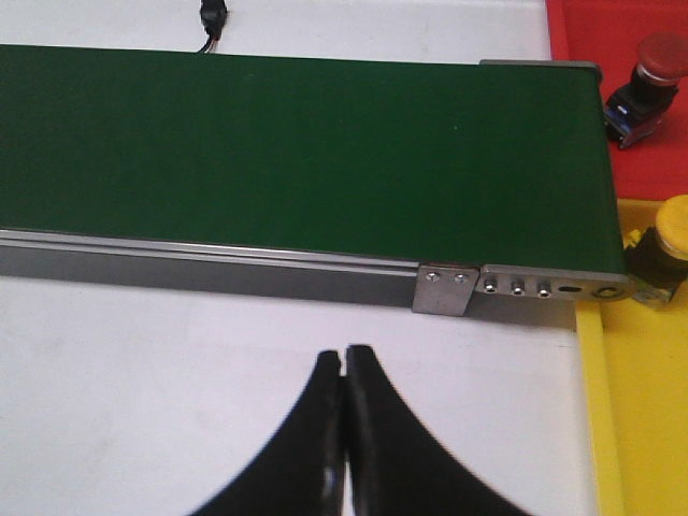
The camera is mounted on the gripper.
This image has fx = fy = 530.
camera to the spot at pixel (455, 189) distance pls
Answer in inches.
About 12.2 in from the camera.

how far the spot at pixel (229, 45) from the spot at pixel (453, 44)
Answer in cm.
Approximately 19.7 cm.

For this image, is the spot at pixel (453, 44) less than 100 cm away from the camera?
yes

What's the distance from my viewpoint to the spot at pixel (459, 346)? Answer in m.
0.337 m or so.

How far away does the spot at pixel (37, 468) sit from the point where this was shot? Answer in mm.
Estimated at 316 mm.

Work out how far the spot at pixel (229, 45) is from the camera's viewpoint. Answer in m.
Looks like 0.473 m.

